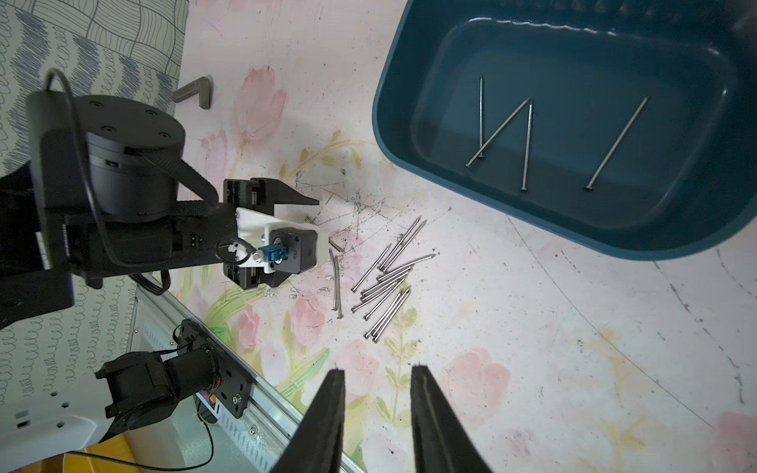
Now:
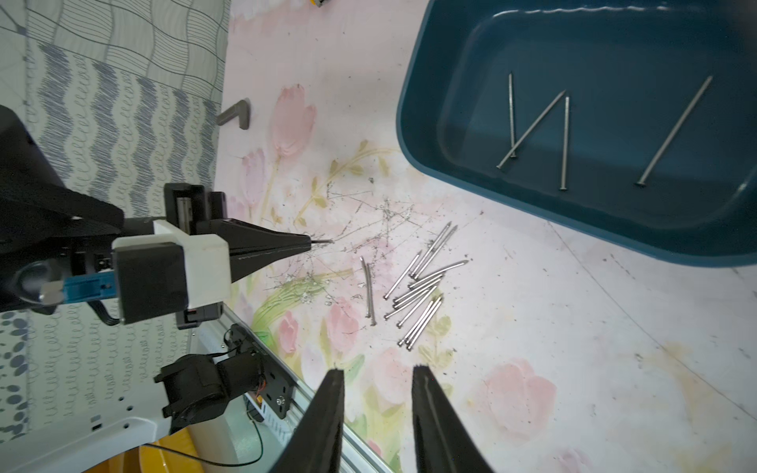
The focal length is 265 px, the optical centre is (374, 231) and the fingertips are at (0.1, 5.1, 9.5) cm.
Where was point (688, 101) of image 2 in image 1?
[629, 117]
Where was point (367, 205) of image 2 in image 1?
[338, 196]
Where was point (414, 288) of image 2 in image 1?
[382, 281]
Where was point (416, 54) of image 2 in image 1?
[394, 48]
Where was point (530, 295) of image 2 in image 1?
[491, 288]
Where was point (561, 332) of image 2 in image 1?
[517, 321]
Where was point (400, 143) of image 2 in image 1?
[375, 134]
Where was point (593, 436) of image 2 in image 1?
[540, 415]
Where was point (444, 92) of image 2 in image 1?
[419, 89]
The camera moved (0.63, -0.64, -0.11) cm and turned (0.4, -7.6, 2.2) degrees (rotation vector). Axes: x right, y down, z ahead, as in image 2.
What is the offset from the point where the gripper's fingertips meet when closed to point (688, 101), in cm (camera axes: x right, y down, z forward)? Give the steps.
Same point in image 1: (629, 117)
Lens distortion: small
Without the rotation = (629, 117) rotated by (-0.4, 7.6, -2.2) degrees = (700, 90)
Parallax in x = 700 − 688 = 12 px
Pixels from centre = 700 − 374 = 326 px
Depth = (focal length × move right − pixels from centre × move ahead) / parallax = (265 × 0.63 − 326 × (-0.11)) / 12 = (166.95 − (-35.86)) / 12 = 202.81 / 12 = 16.9 cm
Right of the camera ≈ 20.1 cm
Down from the camera ≈ -7.7 cm
Offset = (right, down, depth) − fingertips = (20.1, -7.7, 16.9) − (0.1, 5.1, 9.5) = (20.0, -12.8, 7.4) cm
Is that point where the fingertips would close? no
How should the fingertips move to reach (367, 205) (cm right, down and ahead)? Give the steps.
Same point in image 1: (338, 196)
Lens distortion: small
Without the rotation = (338, 196) rotated by (-0.4, 7.6, -2.2) degrees = (372, 199)
Parallax in y = 199 − 205 = -6 px, too small to triangulate
Estimated depth ≈ 34.4 cm
Right of the camera ≈ -1.0 cm
Down from the camera ≈ -3.2 cm
Offset = (right, down, depth) − fingertips = (-1.0, -3.2, 34.4) − (0.1, 5.1, 9.5) = (-1.1, -8.3, 24.9) cm
Is that point where the fingertips would close? no
